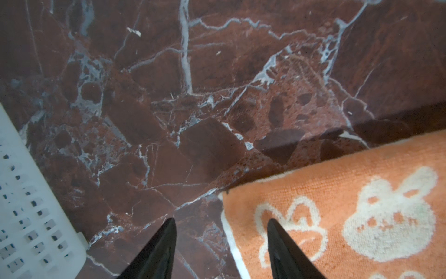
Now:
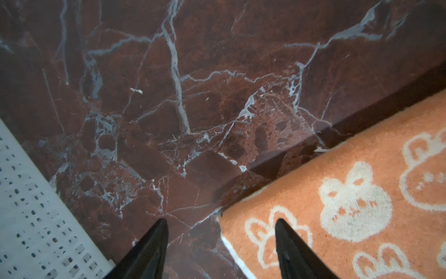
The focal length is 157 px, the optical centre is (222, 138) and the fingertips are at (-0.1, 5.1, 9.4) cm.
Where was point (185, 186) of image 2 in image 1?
[176, 158]
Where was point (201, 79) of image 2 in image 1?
[215, 26]
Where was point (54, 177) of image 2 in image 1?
[26, 127]
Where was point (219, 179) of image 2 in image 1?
[219, 155]
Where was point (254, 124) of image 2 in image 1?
[271, 92]
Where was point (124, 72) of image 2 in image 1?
[122, 6]
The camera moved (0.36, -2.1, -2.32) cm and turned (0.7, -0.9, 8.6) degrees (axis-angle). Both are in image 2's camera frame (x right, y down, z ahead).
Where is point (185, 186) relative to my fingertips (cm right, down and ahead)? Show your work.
Same point in image 1: (176, 158)
Lens distortion: small, but non-square pixels can throw off triangulation
Depth by eye ≈ 14.8 cm
Right of the camera ≈ -3.5 cm
Down from the camera ≈ 4.2 cm
Offset = (right, down, depth) - fingertips = (-3.5, 4.2, 14.8) - (-0.1, 5.1, 9.4) = (-3.4, -0.9, 5.4) cm
Between the fingers? no
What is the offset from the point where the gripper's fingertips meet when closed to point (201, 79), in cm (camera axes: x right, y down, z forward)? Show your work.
Same point in image 1: (215, 26)
Lens distortion: small
Corrected for the turn = (215, 26) rotated by (-0.7, 0.9, -8.6) degrees = (201, 31)
Shift in y = 31 - 79 = -48 px
Pixels from centre = 31 - 138 = -107 px
Depth = (focal length × move down - pixels from centre × move ahead) / shift = (157 × (-2.1) - (-107) × (-2.32)) / (-48) = (-329.7 - 248.24) / (-48) = -577.94 / (-48) = 12.0 cm
Right of the camera ≈ -1.6 cm
Down from the camera ≈ -4.2 cm
Offset = (right, down, depth) - fingertips = (-1.6, -4.2, 12.0) - (-0.1, 5.1, 9.4) = (-1.5, -9.3, 2.6) cm
Between the fingers? no
